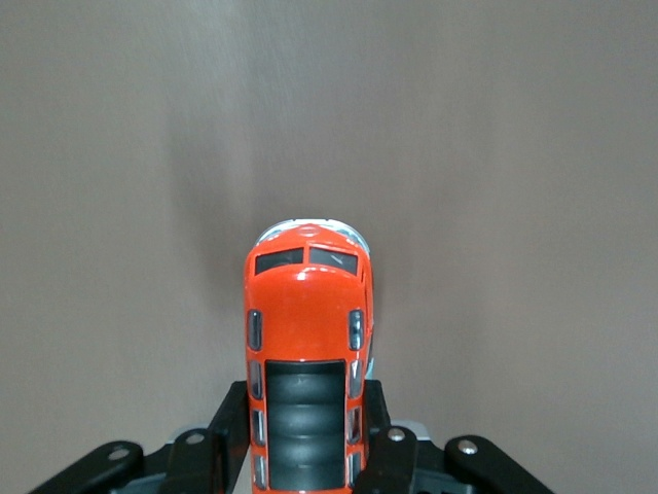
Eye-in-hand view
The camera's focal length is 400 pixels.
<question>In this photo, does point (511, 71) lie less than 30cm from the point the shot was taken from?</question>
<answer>yes</answer>
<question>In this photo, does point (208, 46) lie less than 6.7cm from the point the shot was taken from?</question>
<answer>no</answer>
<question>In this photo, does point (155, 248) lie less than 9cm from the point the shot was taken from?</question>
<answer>no</answer>
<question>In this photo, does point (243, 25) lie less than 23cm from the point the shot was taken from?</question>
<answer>yes</answer>
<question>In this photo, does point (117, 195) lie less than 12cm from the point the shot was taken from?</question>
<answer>no</answer>
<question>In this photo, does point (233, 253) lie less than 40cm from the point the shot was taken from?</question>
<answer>yes</answer>
